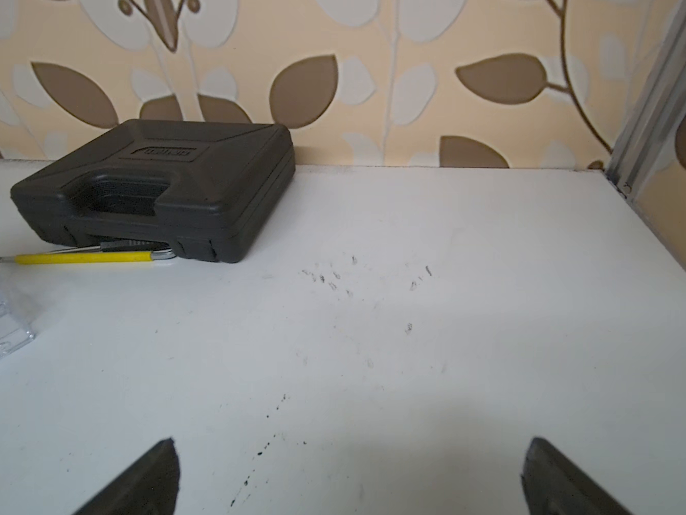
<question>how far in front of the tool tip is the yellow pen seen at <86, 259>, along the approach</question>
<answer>24.4 cm.</answer>
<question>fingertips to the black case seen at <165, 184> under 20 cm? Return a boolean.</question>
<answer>False</answer>
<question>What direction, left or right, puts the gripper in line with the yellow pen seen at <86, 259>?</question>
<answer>Left.</answer>
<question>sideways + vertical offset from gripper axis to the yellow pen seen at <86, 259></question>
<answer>26.0 cm to the left, then 5.8 cm down.</answer>
